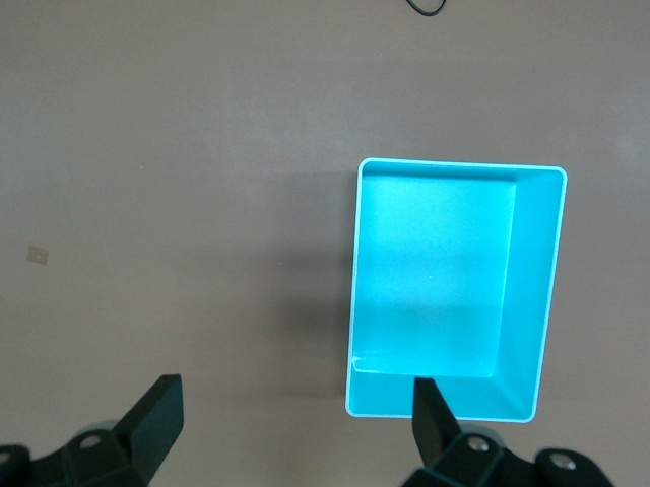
Prompt: Which way and how far, horizontally and vertically, to line the fingers up with the turquoise bin @ (x=457, y=238) in cm?
Response: right by 19.8; up by 2.3

Prompt: How far is it, along the gripper's heading, from the fingertips to the turquoise bin @ (x=457, y=238) in cm?
Response: 39.4

